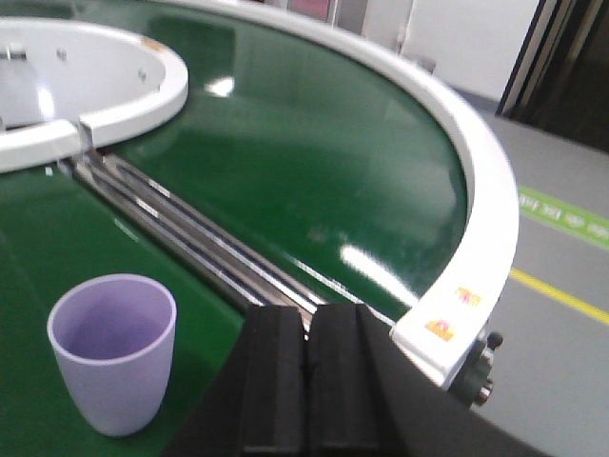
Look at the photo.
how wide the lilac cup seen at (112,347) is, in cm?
Something like 7.2 centimeters.
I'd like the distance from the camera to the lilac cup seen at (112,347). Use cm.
Estimated at 35.7 centimeters.
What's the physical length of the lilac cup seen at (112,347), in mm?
Approximately 114 millimeters.
